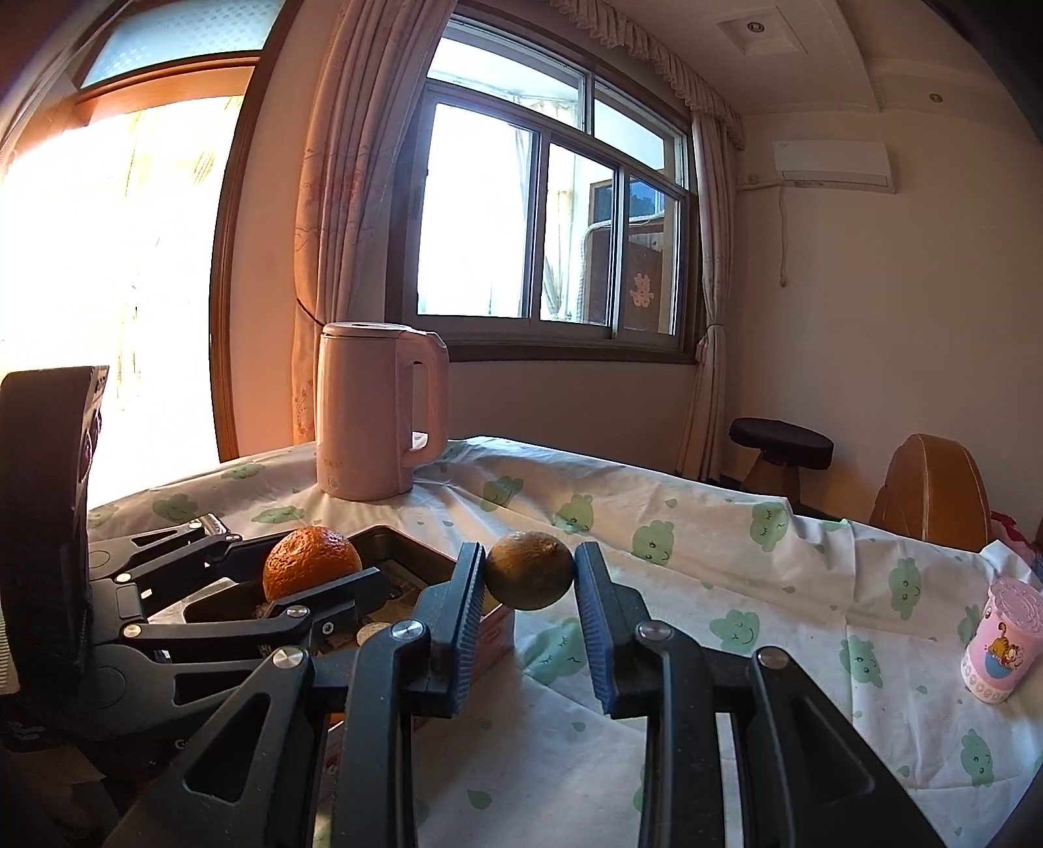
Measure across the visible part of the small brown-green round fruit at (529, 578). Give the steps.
Physical span ≈ 2.4 cm
Endpoints: (529, 531), (529, 610)
Span in the image = 610 − 531 = 79 px
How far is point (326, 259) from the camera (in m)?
0.86
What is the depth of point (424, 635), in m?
0.07
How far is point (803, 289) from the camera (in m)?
1.83
